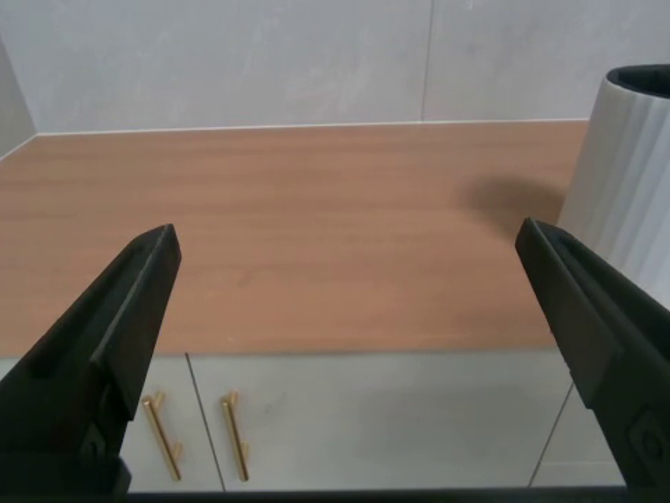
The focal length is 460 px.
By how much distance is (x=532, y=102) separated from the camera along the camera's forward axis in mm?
885

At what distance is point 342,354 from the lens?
15.76 inches

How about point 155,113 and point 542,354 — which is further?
point 155,113

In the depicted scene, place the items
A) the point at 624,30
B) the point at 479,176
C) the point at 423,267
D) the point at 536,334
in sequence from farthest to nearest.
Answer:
the point at 624,30, the point at 479,176, the point at 423,267, the point at 536,334

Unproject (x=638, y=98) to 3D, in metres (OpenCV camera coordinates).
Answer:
(0.233, -0.118, 0.357)

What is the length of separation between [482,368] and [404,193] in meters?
0.267

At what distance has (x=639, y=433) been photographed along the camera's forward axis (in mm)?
82

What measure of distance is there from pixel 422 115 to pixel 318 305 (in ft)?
1.940

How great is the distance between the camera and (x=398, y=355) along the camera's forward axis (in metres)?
0.406

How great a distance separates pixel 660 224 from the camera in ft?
1.235

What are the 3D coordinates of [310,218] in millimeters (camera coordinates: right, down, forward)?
(-32, -40, 554)

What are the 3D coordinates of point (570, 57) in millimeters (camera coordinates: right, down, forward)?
(428, -353, 845)

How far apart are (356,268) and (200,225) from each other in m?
0.205

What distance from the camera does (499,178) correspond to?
2.150 ft

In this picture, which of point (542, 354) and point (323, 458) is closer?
point (542, 354)

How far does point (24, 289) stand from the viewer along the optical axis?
43.4 centimetres

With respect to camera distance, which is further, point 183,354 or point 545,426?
point 545,426

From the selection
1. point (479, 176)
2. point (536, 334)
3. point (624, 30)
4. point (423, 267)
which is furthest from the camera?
point (624, 30)

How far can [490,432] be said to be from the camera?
1.609 ft

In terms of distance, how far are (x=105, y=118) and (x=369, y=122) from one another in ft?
1.639

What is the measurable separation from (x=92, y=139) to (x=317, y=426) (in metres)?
0.680

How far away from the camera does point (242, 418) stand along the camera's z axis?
449 mm

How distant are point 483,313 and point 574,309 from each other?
1.030 feet
